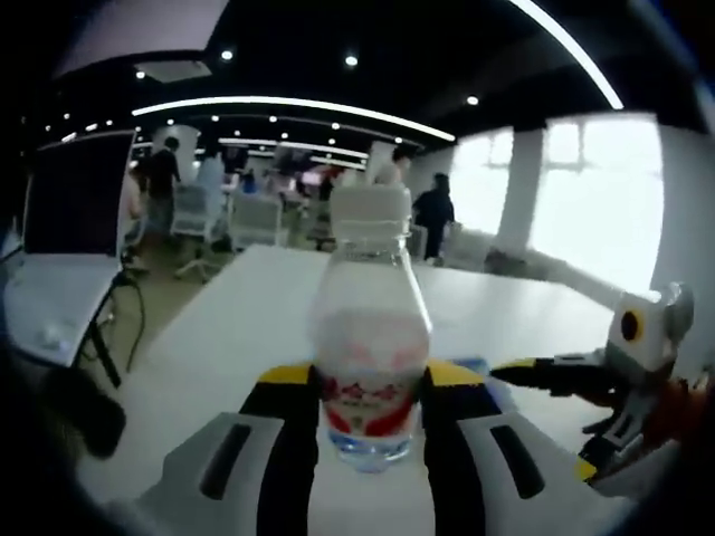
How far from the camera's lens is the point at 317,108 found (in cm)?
414.5

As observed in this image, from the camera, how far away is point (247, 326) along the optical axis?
1.452 ft

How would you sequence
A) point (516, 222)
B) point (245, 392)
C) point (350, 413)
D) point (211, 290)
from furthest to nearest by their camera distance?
point (516, 222) → point (211, 290) → point (245, 392) → point (350, 413)

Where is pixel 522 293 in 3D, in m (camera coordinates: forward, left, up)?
(1.081, -0.844, -0.169)

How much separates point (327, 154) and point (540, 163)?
4.731 metres

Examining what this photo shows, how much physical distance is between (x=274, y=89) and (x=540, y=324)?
4620 mm

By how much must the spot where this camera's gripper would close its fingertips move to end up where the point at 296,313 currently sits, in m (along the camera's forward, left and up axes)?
(0.421, 0.166, -0.073)

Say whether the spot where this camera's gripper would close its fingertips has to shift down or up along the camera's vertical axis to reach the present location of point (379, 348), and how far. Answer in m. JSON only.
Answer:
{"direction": "up", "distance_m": 0.020}

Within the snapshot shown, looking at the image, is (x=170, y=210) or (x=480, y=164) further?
(x=480, y=164)

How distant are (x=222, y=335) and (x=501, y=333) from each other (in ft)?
2.383

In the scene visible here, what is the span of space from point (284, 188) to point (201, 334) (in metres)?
3.003

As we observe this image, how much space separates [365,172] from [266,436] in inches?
233.96

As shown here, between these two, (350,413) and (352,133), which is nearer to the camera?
(350,413)

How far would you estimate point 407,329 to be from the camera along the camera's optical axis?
0.081 metres

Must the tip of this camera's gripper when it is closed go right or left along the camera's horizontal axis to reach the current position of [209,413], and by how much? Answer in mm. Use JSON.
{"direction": "left", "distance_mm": 211}

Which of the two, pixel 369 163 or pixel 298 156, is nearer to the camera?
pixel 298 156

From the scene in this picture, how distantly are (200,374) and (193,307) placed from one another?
227 millimetres

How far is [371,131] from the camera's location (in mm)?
4751

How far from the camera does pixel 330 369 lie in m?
0.085

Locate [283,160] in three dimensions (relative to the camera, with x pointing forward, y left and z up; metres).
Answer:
(2.857, 1.128, 1.375)

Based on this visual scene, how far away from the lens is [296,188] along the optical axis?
123.31 inches

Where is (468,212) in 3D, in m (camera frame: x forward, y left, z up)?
(3.730, -1.739, 0.842)

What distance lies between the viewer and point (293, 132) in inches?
202.15

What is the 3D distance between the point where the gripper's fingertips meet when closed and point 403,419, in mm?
44

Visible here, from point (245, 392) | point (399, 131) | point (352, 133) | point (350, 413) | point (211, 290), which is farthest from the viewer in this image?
point (352, 133)

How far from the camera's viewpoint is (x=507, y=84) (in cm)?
200.6

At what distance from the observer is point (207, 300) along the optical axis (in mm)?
487
